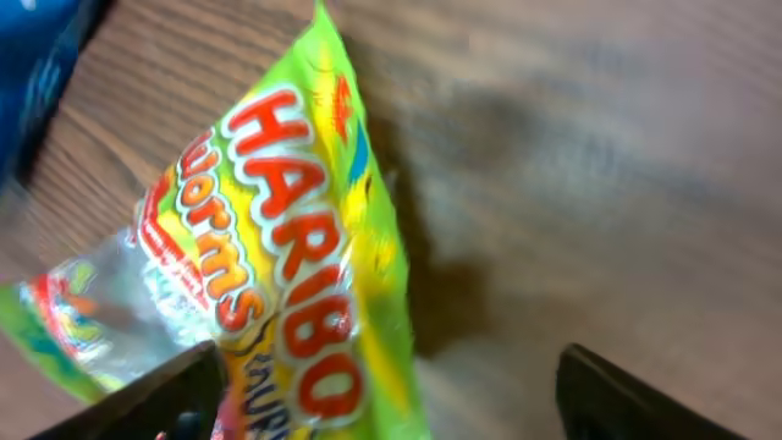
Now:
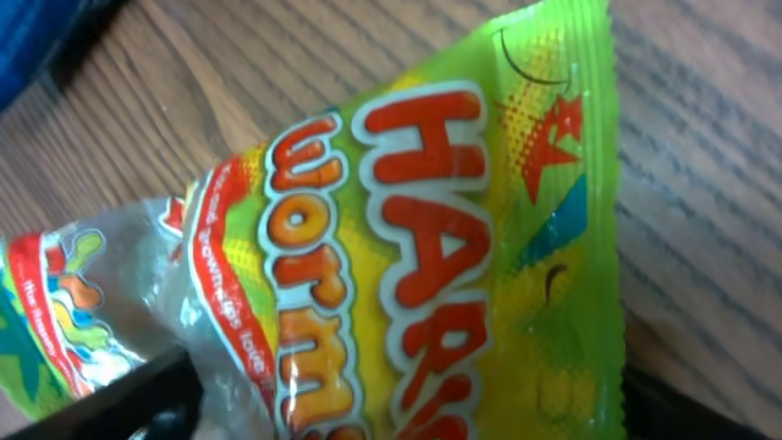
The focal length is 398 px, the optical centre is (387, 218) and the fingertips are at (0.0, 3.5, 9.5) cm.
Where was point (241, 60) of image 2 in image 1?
[140, 132]
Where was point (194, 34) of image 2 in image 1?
[105, 123]
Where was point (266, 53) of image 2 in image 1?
[155, 123]
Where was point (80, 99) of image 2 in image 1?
[40, 190]
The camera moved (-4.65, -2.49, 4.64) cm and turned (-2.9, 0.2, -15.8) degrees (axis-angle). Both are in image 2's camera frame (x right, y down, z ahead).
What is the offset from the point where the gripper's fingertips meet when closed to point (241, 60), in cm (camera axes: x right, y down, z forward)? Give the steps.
In image 1: (140, 132)
Lens distortion: small
Corrected for the turn = (140, 132) rotated by (2.9, -0.2, 15.8) degrees = (170, 45)
Parallax in x = 170 - 241 = -71 px
Pixels from centre = 170 - 387 = -217 px
Depth = (focal length · move right - pixels from centre · move ahead) / parallax = (398 · (-4.65) - (-217) · 4.64) / (-71) = (-1850.7 - (-1006.88)) / (-71) = -843.82 / (-71) = 11.9 cm
Right of the camera = (x - centre x) · depth / focal length = (241 - 387) · 11.9 / 398 = -4.4 cm
Down from the camera = (y - centre y) · depth / focal length = (60 - 218) · 11.9 / 398 = -4.7 cm
From the fingertips = (right, down, depth) - fingertips = (-4.4, -4.7, 11.9) - (0.0, 3.5, 9.5) = (-4.4, -8.2, 2.4) cm
Between the fingers? no
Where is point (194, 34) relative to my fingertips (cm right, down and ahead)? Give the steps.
In image 1: (105, 123)
Lens distortion: small
Corrected for the turn = (105, 123) rotated by (2.9, -0.2, 15.8) degrees = (138, 26)
Parallax in x = 138 - 194 = -56 px
Pixels from centre = 138 - 387 = -249 px
Depth = (focal length · move right - pixels from centre · move ahead) / parallax = (398 · (-4.65) - (-249) · 4.64) / (-56) = (-1850.7 - (-1155.36)) / (-56) = -695.34 / (-56) = 12.4 cm
Right of the camera = (x - centre x) · depth / focal length = (194 - 387) · 12.4 / 398 = -6.0 cm
Down from the camera = (y - centre y) · depth / focal length = (34 - 218) · 12.4 / 398 = -5.7 cm
From the fingertips = (right, down, depth) - fingertips = (-6.0, -5.7, 12.4) - (0.0, 3.5, 9.5) = (-6.0, -9.2, 2.9) cm
Between the fingers? no
